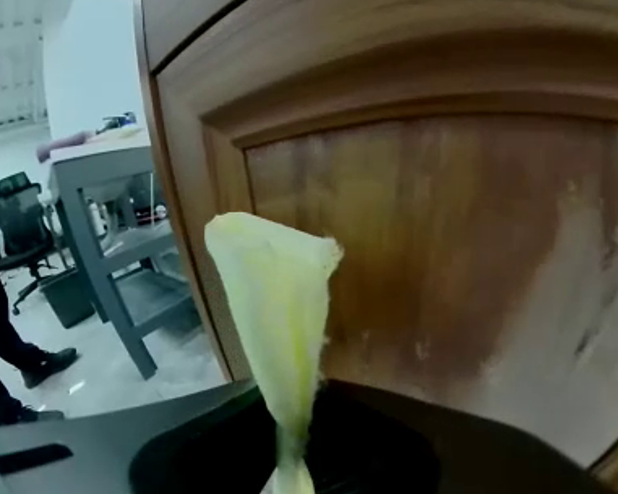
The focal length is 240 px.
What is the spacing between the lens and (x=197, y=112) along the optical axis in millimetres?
91

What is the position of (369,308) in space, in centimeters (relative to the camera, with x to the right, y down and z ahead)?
(2.2, 2.2, 8.6)

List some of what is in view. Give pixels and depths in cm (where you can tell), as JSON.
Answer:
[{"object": "brown wooden cabinet door", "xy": [506, 240], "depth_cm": 5.4}, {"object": "grey table", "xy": [107, 279], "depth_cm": 58.9}, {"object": "yellow cloth", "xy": [270, 323]}]

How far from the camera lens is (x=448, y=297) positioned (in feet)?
0.225

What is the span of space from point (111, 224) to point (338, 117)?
3.766 ft

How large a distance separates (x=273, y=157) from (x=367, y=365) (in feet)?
0.297

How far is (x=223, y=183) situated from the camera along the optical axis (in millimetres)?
99

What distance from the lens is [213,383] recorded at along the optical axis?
27.21 inches

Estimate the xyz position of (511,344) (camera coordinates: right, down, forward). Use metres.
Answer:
(0.062, 0.029, 0.060)

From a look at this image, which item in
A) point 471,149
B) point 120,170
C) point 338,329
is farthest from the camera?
point 120,170

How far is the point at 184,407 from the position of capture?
6.2 centimetres

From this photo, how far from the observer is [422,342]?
7.9 centimetres

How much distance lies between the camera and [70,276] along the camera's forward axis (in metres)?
1.009

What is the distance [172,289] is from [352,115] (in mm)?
1067

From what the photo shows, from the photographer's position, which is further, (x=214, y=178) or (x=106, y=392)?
(x=106, y=392)

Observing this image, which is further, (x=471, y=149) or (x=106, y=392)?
(x=106, y=392)

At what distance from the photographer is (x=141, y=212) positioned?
187.8cm

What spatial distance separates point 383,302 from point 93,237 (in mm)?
784
